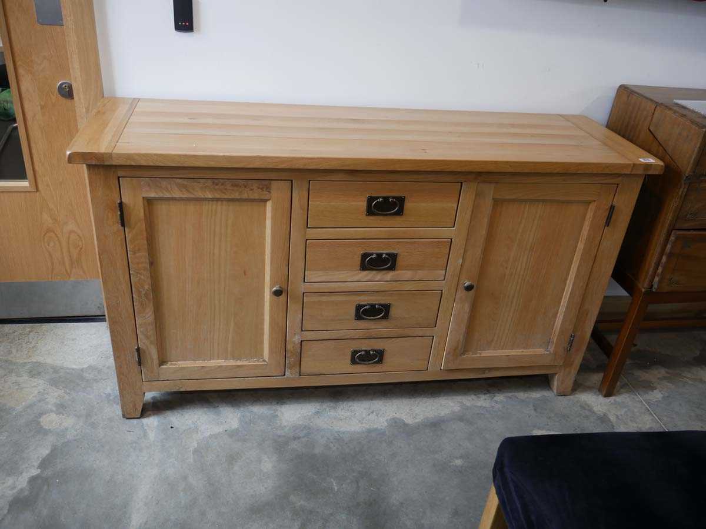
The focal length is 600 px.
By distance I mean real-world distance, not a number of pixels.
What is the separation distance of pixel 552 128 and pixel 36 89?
1.65m

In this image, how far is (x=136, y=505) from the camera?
1.59m

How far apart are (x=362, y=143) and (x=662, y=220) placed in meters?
0.94

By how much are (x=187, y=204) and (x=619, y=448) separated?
1.16 m

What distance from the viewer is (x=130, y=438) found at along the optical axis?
1788mm

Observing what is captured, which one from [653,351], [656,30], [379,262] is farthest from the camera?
[653,351]

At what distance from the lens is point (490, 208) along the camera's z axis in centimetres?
167

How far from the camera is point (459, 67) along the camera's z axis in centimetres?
198

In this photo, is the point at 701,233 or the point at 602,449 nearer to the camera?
the point at 602,449

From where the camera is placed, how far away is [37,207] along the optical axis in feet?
6.86

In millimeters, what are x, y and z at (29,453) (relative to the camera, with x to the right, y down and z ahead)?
(-923, 540, 1701)

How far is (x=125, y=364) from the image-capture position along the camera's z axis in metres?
1.76

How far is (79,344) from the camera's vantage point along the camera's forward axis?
216cm

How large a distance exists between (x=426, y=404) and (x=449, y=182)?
80cm

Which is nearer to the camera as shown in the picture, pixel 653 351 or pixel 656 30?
pixel 656 30

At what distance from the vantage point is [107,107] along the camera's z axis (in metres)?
1.72

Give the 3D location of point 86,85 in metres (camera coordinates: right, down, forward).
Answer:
(-0.81, -0.54, 1.80)

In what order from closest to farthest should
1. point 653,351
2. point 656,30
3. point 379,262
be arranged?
point 379,262 < point 656,30 < point 653,351

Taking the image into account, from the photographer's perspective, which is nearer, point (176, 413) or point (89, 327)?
point (176, 413)

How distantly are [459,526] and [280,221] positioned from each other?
949mm

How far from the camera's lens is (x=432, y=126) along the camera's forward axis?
1812mm

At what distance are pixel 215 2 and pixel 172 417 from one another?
1.28 metres

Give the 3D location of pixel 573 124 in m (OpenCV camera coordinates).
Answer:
(0.73, -0.46, 1.97)
